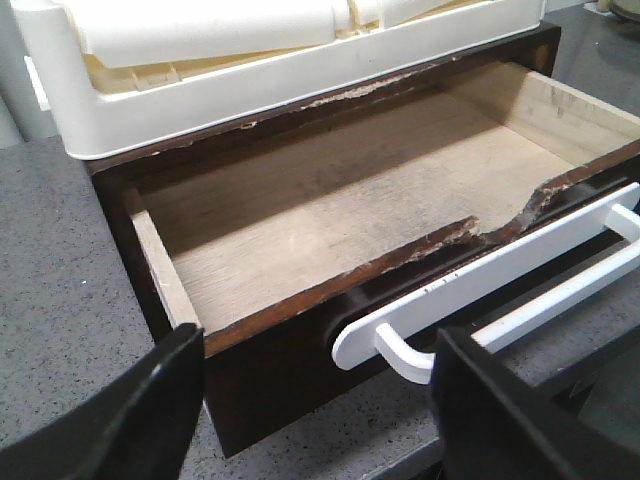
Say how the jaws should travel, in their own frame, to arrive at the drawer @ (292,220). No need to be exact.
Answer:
1 inch left, then 2 inches down, then 9 inches forward
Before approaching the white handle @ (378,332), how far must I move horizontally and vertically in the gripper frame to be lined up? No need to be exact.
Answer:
1 inch to the right; 2 inches down
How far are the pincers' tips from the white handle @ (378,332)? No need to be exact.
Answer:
4 inches
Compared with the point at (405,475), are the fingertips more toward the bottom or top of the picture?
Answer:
top
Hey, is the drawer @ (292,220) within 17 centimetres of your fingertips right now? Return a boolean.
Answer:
false
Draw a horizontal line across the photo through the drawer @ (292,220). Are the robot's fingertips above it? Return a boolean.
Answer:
false
